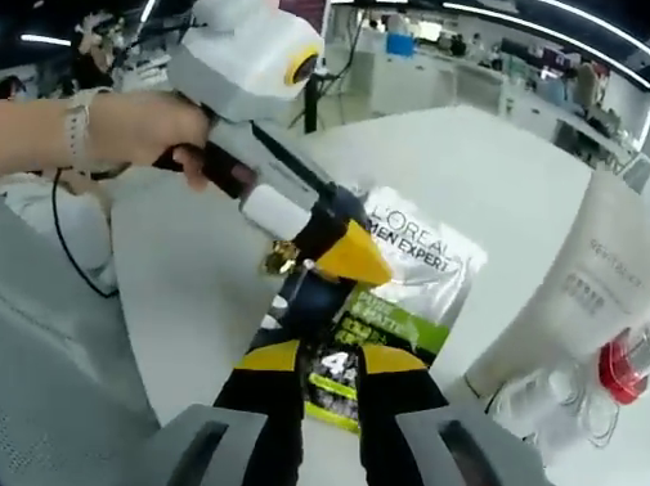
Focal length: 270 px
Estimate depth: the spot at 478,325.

21.9cm.

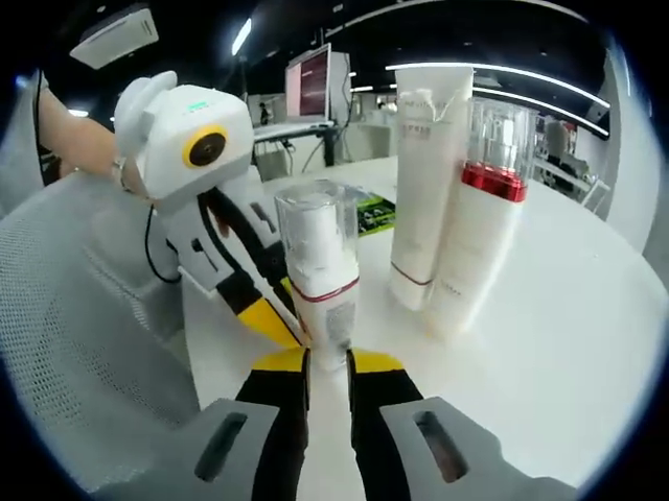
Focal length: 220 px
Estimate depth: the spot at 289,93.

67.4cm.

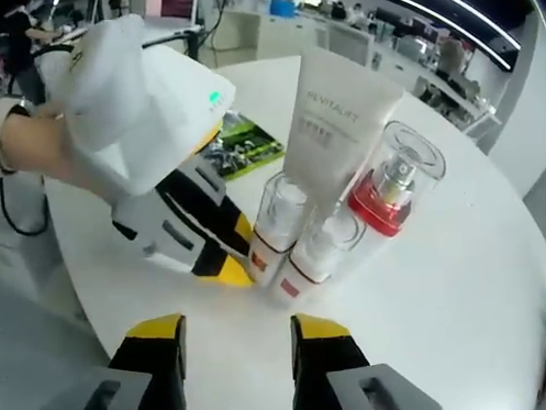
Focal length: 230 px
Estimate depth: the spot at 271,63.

64.6cm.

